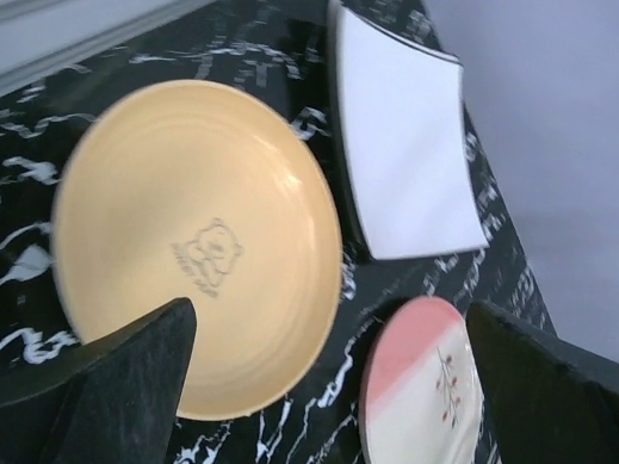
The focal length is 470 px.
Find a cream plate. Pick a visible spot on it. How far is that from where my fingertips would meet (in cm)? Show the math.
Where the fingertips would meet: at (334, 310), depth ≈ 14.9 cm
Cream plate: at (191, 197), depth ≈ 29.1 cm
Forward = object depth - fingertip depth = 29.1 - 14.9 = 14.2 cm
Right of the fingertips ≈ -9.1 cm
Down from the fingertips ≈ -5.2 cm
Total distance = √(forward² + right² + down²) = √(14.2² + (-9.1)² + (-5.2)²) = 17.6 cm
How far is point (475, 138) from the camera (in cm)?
61.8
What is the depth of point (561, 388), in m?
0.09
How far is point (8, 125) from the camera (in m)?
0.23
